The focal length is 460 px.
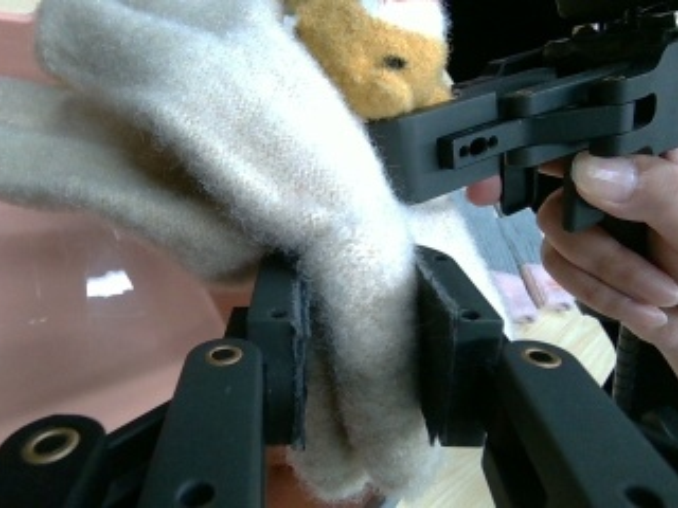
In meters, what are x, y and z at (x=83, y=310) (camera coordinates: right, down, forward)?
(-0.124, 0.027, 0.216)

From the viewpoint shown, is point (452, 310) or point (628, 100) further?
point (628, 100)

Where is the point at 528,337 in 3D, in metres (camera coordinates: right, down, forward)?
(0.196, 0.087, 0.488)

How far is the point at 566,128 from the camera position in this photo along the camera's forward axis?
0.419 feet

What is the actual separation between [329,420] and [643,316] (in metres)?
0.161

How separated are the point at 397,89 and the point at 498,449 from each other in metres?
0.093

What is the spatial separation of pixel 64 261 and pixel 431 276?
202 millimetres

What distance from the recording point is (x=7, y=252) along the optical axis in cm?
20.3

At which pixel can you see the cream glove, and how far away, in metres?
(215, 136), 0.081 metres

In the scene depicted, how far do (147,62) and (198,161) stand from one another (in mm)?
29

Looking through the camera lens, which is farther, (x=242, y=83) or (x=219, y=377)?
(x=242, y=83)

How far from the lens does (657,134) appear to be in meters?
0.134

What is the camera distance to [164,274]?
0.250 metres

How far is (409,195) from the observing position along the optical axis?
0.130 m

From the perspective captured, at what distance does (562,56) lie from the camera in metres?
0.170

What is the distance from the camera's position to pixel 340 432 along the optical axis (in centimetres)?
9.3

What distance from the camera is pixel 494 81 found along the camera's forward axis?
0.156m

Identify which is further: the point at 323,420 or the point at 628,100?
the point at 628,100
